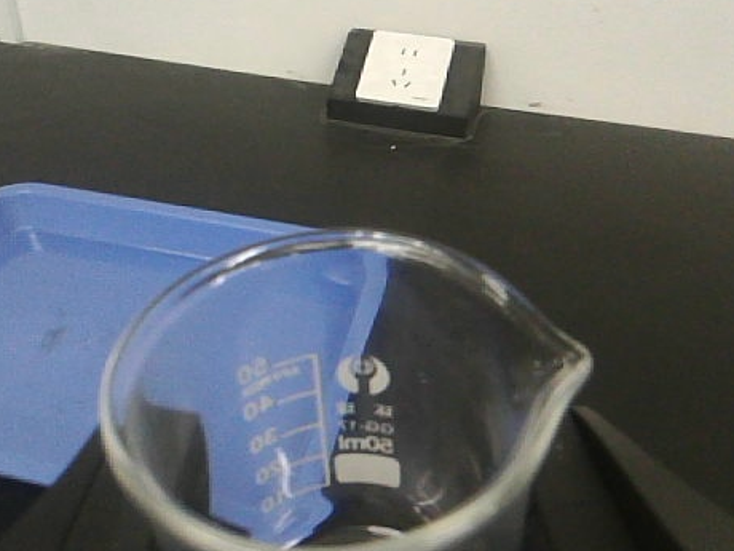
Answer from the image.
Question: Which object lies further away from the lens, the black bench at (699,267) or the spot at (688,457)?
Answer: the black bench at (699,267)

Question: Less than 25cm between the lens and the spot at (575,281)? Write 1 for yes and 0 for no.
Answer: 0

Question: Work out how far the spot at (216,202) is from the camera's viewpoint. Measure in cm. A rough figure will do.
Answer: 66cm

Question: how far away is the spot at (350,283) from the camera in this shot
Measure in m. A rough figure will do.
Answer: 0.12m

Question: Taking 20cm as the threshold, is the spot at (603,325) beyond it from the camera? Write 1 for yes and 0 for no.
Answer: 1

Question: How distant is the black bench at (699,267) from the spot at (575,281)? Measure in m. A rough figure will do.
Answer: 0.10m

